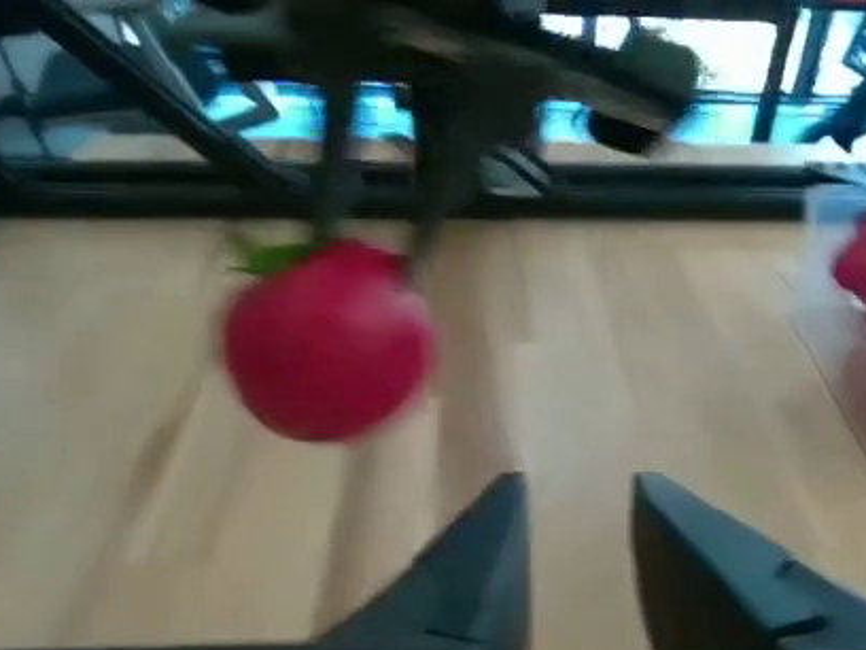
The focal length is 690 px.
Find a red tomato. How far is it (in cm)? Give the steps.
Position in the image: (327, 330)
Edge pixels: (237, 392), (422, 302)
Apparent span = √((422 − 237)² + (392 − 302)²) = 206 px
True span ≈ 6.1 cm
Depth = focal length × true span ÷ apparent span = 690 × 6.1 ÷ 206 = 20.4 cm
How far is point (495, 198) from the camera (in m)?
0.56
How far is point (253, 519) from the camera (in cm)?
31.5
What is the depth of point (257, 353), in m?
0.20
